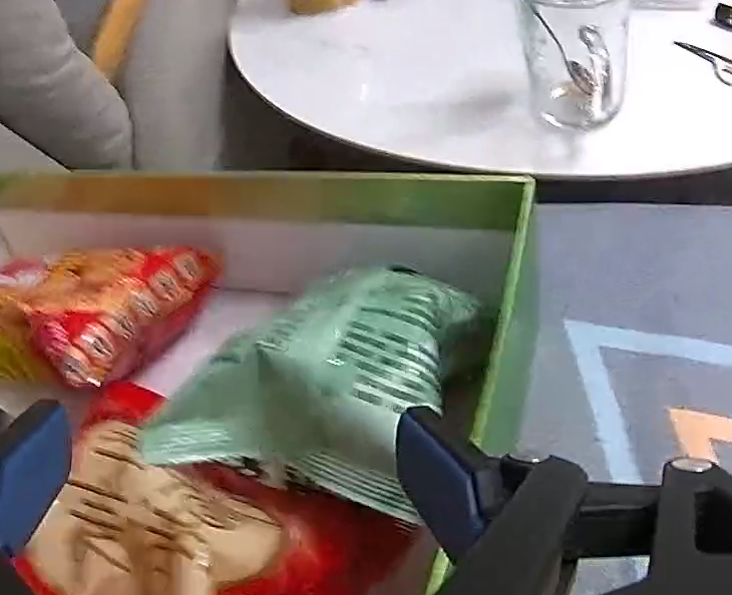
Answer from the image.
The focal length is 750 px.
Roughly how far is the point at 325,252 from the green box near 516,274 in the actual scene, in millimeters? Leave out the unit. 100
I'd like the distance from the camera to the point at 88,121. Answer in millimeters. Leave out the unit. 567
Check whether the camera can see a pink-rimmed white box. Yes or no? no
Is the point at 539,103 more remote from the camera than the point at 721,341? Yes or no? yes
